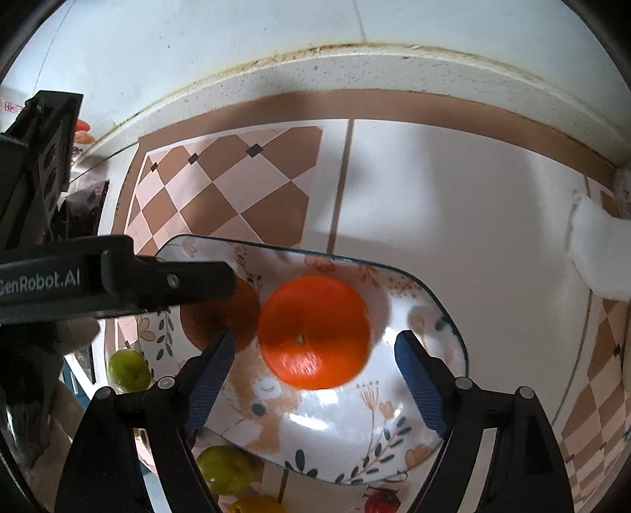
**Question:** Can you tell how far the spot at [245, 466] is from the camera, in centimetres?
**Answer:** 16.1 cm

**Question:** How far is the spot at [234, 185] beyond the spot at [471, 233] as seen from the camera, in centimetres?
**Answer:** 6.2 cm

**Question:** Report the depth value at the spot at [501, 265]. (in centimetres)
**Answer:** 13.0 cm

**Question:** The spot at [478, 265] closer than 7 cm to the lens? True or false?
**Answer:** false

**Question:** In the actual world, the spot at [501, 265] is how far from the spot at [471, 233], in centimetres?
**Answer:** 3.2 cm

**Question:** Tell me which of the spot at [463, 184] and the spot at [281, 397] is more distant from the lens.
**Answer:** the spot at [281, 397]

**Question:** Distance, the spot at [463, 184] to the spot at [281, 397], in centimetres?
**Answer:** 20.6 cm

